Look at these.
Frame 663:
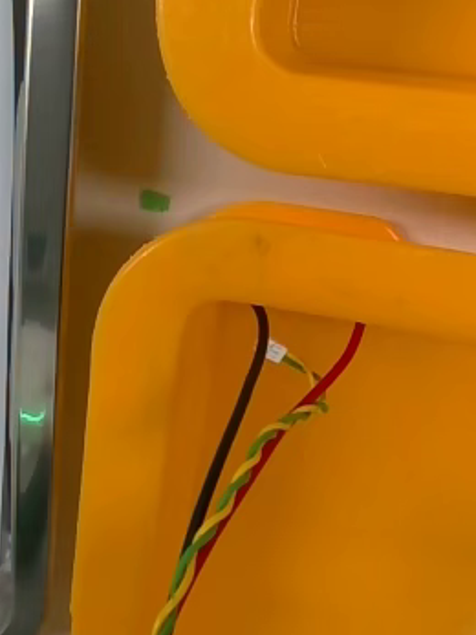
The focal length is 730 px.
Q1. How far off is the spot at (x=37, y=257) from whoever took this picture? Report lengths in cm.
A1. 17.1

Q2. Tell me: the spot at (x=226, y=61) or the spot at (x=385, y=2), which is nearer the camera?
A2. spot at (x=226, y=61)

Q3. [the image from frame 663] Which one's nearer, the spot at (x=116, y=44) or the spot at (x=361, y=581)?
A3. spot at (x=116, y=44)

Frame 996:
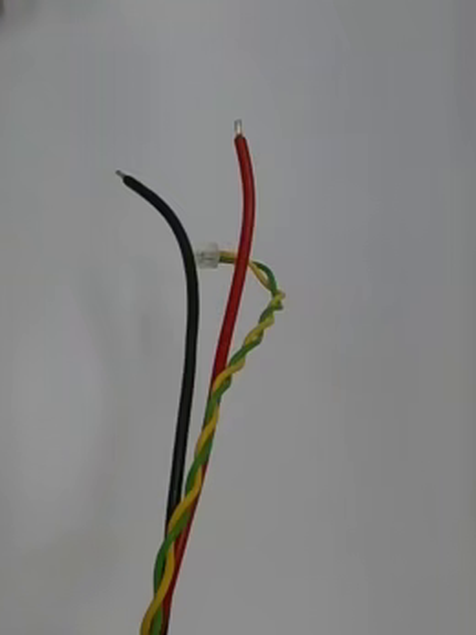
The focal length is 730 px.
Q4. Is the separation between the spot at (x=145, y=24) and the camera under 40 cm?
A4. Yes.

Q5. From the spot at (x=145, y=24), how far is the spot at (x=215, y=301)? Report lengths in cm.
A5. 6.4

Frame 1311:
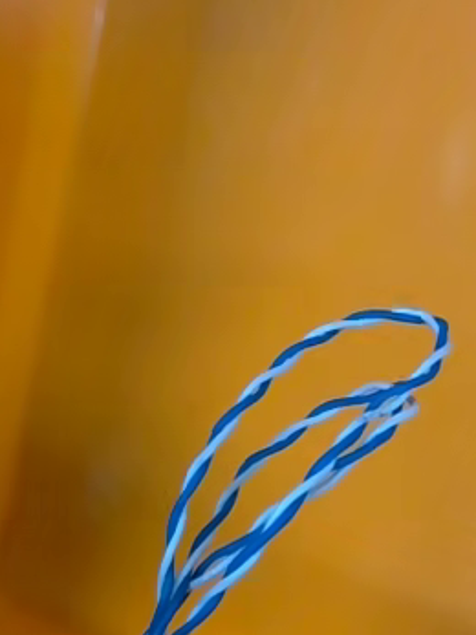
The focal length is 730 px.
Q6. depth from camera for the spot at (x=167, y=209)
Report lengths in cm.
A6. 16.6

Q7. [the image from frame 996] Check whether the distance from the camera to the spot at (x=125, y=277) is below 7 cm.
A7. No.

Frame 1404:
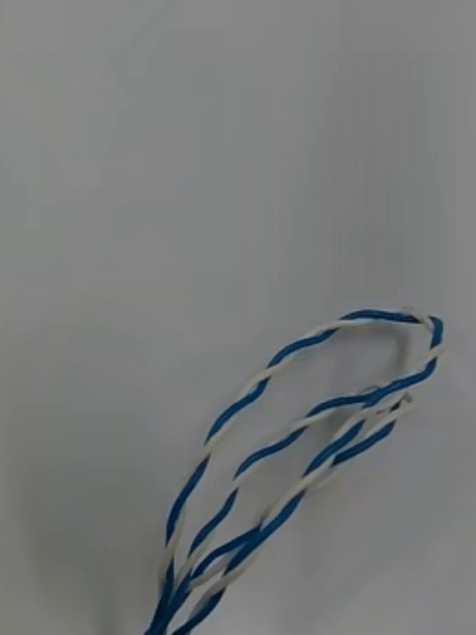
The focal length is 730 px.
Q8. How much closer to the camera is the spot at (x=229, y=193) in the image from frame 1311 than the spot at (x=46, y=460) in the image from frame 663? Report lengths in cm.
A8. 2.5

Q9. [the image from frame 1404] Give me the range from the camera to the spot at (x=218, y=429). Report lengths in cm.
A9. 11.6

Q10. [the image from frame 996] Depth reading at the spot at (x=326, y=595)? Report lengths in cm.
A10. 19.3

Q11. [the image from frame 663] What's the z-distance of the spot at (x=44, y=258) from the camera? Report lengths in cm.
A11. 17.1

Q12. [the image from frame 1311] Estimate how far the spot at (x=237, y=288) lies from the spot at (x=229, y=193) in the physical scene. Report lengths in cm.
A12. 2.1

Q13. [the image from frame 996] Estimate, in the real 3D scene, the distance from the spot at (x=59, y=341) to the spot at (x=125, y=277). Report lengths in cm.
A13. 2.2

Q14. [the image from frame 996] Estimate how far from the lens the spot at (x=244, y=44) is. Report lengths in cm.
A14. 17.4

